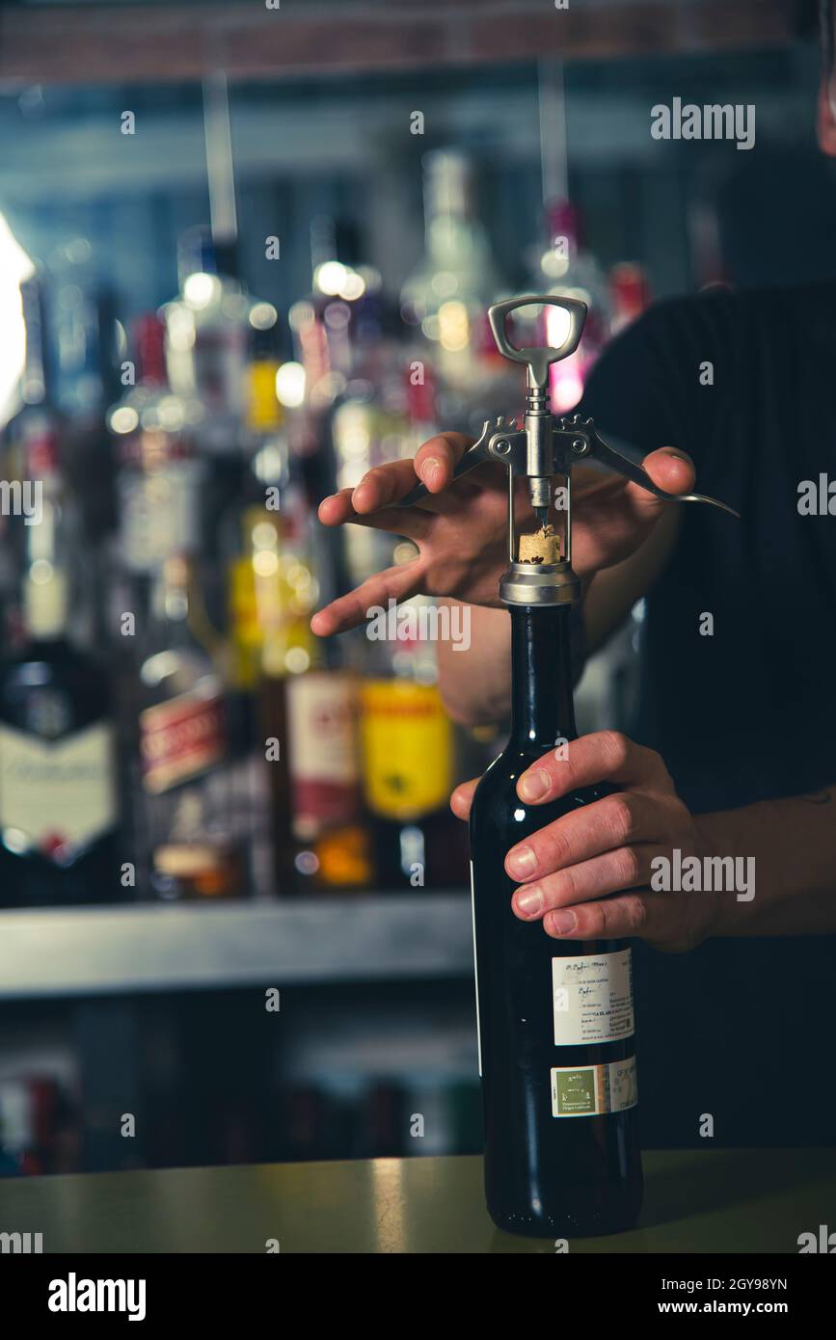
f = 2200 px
Question: What's the actual width across the dark green wine bottle at (546, 992), in metres? Digits only.
Answer: 0.071

Question: The length of the dark green wine bottle at (546, 992) is what, in metres? Digits only.
Answer: 0.296

Question: Looking at the picture, what's the actual width of the metal corkscrew at (546, 466), in metres? Digits only.
Answer: 0.142

Question: Depth reading at the dark green wine bottle at (546, 992), in metres? Digits only.
Answer: 1.039

Question: Tell me the distance from the viewpoint to the metal corkscrew at (546, 466). Use metres. Digits only.
Answer: 1.025

